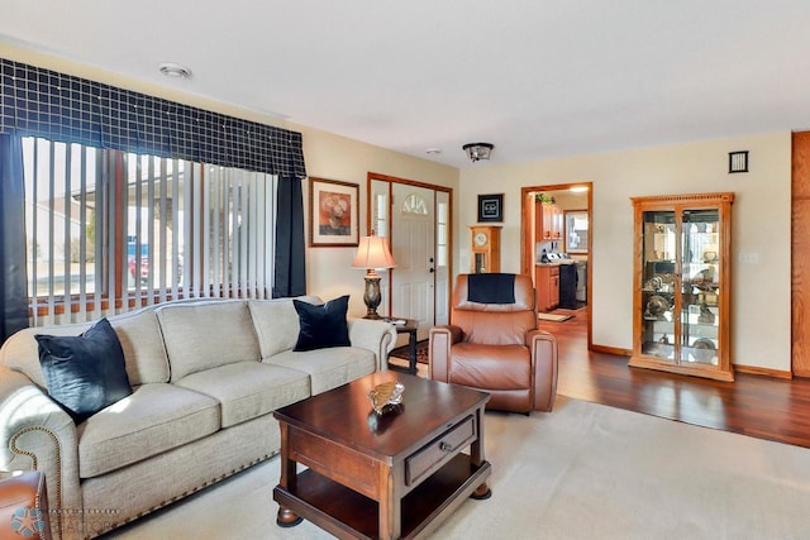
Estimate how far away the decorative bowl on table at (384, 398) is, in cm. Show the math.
Endpoints: (368, 397), (402, 397)
Physical size ≈ 15.4 cm
Size in the image = 402 − 368 = 34 px
Focal length ≈ 440 px
Depth = focal length × physical size / size in the image = 440 × 15.4 / 34 = 199.3 cm
